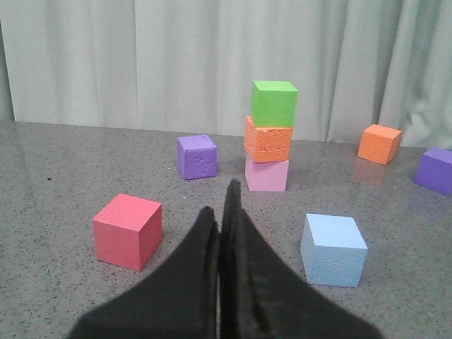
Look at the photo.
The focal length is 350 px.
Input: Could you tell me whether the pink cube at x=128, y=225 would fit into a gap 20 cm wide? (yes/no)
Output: yes
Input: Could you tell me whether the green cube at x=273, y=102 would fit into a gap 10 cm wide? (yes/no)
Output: yes
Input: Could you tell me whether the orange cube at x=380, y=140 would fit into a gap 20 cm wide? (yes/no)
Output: yes
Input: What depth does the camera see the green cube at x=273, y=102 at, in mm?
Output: around 525 mm
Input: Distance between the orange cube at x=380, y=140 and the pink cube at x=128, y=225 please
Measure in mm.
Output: around 533 mm
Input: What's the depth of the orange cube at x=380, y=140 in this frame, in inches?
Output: around 27.7 in
